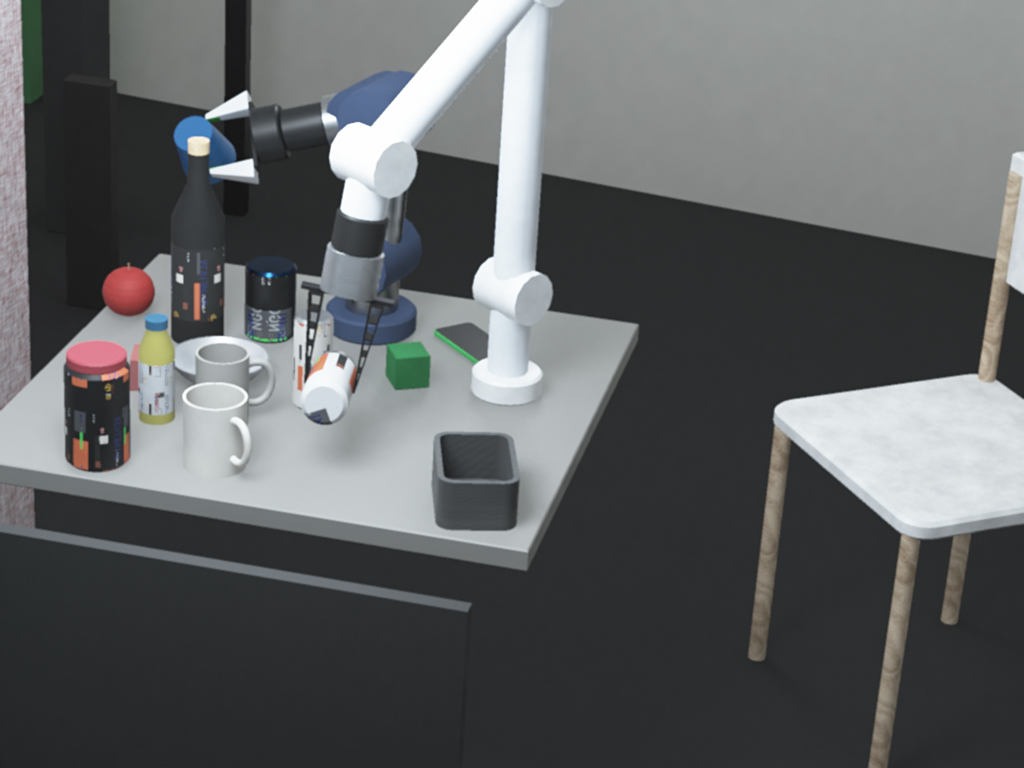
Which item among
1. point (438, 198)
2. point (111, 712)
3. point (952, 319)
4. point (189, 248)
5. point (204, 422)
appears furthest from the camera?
point (438, 198)

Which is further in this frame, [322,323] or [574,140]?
[574,140]

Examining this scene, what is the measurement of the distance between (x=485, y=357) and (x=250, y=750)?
2.969 ft

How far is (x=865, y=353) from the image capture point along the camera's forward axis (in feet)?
17.31

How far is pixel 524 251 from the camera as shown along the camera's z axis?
3.35 meters

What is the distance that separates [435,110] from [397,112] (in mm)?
51

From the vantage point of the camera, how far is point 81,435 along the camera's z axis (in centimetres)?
315.4

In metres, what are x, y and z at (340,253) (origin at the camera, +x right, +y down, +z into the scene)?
(-0.217, -0.165, 3.122)

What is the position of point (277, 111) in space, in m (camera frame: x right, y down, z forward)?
(-0.344, -0.400, 3.621)

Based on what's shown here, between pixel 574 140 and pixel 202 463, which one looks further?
pixel 574 140

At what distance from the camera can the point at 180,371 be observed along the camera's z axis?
340.1 centimetres

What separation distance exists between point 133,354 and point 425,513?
535mm

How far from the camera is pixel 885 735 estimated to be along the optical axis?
375.3 centimetres

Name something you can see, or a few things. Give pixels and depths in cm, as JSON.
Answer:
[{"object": "block", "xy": [408, 365], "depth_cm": 344.5}]

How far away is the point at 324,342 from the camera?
333.9 centimetres

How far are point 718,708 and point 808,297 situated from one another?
1.76 metres

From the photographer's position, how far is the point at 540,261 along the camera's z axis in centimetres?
563.9

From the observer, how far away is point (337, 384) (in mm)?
3141
